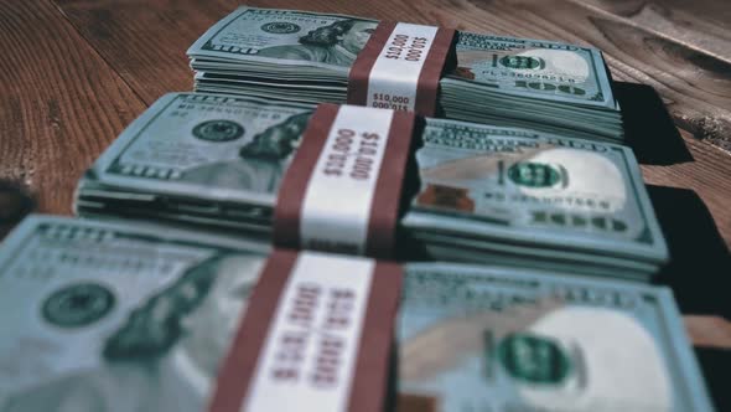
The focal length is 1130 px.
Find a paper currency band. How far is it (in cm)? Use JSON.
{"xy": [346, 181], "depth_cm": 30.5}
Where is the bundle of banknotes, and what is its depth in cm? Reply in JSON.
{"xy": [441, 212], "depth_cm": 30.5}
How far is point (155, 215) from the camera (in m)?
0.313
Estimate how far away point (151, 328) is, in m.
0.272
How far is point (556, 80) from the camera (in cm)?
37.6
